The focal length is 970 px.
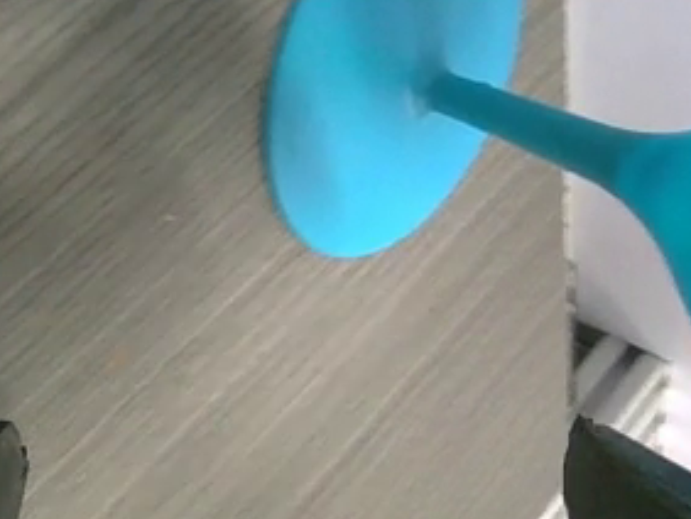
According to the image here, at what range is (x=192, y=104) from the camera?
151mm

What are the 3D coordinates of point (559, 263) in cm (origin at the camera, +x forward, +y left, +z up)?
(28.9, -6.3, -0.2)

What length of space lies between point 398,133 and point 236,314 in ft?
0.16

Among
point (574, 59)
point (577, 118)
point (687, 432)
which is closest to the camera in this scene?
point (577, 118)

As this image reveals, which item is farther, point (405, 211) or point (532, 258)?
point (532, 258)

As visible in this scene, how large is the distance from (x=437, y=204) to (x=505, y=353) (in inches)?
3.36

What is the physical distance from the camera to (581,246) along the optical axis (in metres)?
0.40

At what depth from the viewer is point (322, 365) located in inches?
8.29

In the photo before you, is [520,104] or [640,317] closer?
[520,104]

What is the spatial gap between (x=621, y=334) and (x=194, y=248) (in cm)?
30.0

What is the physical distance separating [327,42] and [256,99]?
17 millimetres

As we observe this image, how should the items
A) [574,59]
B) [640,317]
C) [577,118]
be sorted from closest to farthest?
[577,118] < [574,59] < [640,317]

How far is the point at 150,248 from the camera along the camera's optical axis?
0.511 feet

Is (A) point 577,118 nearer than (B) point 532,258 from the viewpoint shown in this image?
Yes

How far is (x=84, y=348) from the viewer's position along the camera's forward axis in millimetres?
153

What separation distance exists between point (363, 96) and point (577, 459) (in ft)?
0.25

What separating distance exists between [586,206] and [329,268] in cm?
20.8

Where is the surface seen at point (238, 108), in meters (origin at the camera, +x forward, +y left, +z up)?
(0.159, 0.018, 0.024)

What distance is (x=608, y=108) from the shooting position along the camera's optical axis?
13.26 inches

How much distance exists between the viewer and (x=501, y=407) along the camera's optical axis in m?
0.30

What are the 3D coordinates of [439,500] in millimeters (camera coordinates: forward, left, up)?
(294, -29, -75)

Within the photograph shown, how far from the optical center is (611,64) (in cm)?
32.3

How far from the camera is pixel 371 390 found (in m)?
0.23
